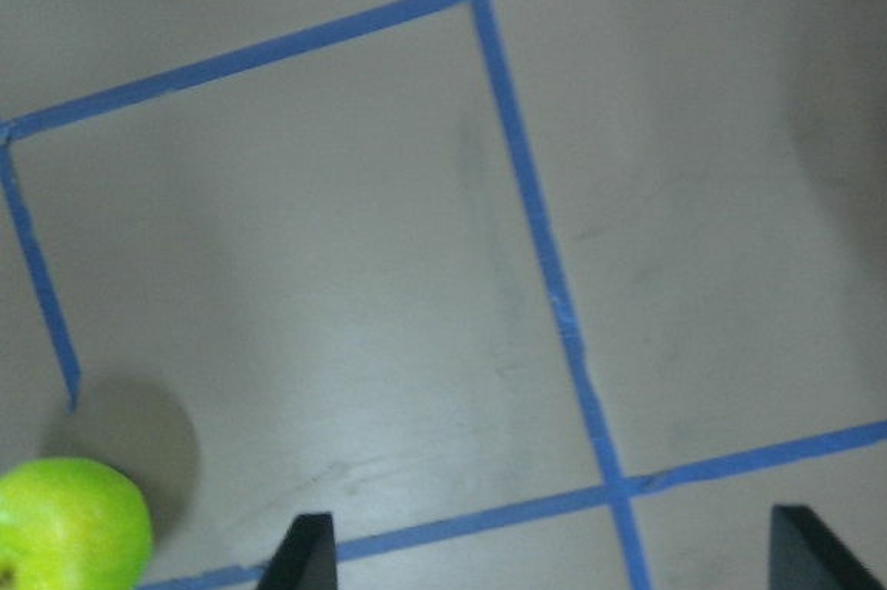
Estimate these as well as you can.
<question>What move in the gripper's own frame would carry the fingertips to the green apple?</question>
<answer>Left by 189 millimetres, down by 73 millimetres, forward by 134 millimetres</answer>
